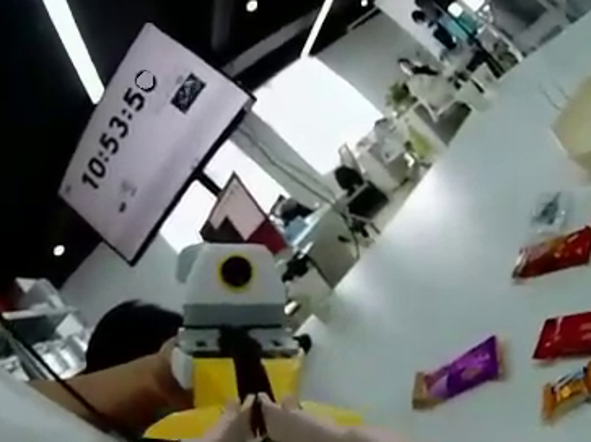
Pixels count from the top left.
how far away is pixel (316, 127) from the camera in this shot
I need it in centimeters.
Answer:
About 526.4 centimeters
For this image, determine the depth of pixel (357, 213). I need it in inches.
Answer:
About 97.4 inches
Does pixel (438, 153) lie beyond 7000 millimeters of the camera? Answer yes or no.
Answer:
No
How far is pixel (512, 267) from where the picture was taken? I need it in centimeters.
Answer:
About 29.4 centimeters
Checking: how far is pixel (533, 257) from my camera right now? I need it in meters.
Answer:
About 0.258 meters
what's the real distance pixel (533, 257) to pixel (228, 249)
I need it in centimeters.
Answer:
About 26.7 centimeters
